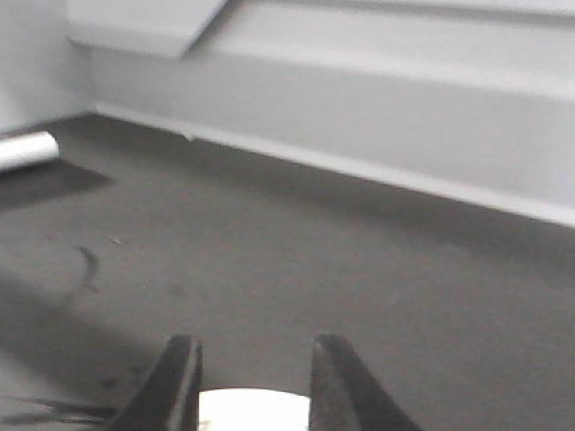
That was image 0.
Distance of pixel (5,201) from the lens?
30.9 in
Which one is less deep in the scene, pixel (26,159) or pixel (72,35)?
pixel (26,159)
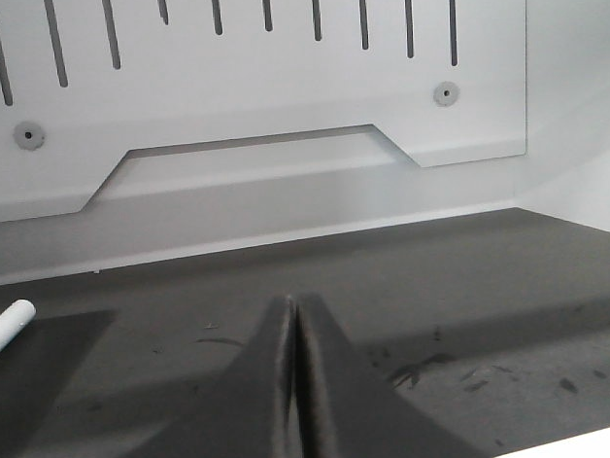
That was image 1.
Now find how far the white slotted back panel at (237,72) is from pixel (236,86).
1.0 in
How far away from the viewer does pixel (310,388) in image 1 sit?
3.4 in
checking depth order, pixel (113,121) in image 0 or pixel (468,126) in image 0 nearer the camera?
pixel (468,126) in image 0
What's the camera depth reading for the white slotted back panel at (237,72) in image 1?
36.8 in
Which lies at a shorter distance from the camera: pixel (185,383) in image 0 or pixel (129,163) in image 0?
pixel (185,383) in image 0
